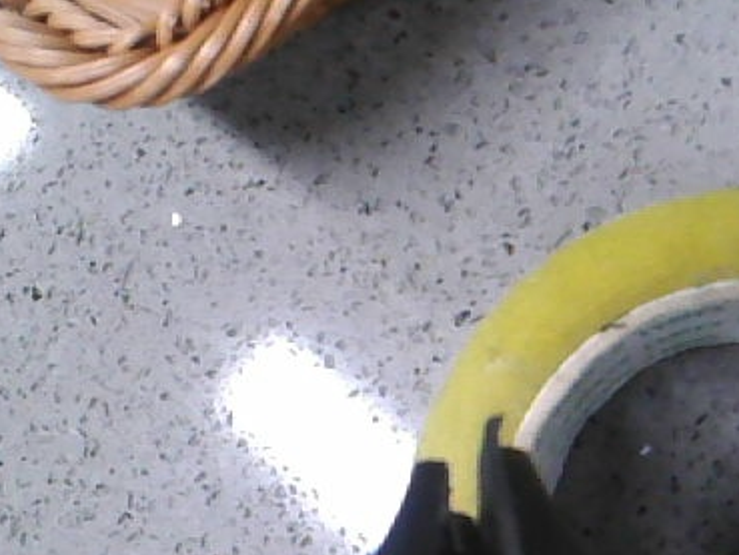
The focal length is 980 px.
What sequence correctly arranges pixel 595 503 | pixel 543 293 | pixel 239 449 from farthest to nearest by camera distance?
pixel 239 449 → pixel 595 503 → pixel 543 293

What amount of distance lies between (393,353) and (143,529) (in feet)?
0.21

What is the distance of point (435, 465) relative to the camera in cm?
11.1

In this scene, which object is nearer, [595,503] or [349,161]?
[595,503]

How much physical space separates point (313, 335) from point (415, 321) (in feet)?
0.07

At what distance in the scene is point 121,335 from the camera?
229 millimetres

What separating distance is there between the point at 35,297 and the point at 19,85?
54 mm

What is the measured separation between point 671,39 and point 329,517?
0.12m

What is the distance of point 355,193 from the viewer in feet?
0.72

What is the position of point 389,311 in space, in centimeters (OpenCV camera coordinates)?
(0.4, 0.7, 21.2)

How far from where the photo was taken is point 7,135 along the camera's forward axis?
0.25 m

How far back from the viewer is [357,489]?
0.21 meters

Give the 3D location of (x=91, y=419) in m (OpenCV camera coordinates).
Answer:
(-0.061, 0.031, 0.227)

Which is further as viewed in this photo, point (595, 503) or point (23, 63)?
point (595, 503)

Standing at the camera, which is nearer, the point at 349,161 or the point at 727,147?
the point at 727,147

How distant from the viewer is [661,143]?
20.2 centimetres

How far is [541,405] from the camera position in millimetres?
148

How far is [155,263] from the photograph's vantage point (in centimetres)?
23.0

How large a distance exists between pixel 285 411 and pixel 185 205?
2.13 inches

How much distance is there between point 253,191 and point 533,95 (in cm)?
6.7

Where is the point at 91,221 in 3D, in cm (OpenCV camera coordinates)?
(-6.5, -1.3, 23.7)

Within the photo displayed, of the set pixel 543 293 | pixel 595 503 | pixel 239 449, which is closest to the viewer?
pixel 543 293

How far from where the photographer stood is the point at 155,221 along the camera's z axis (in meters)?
0.23
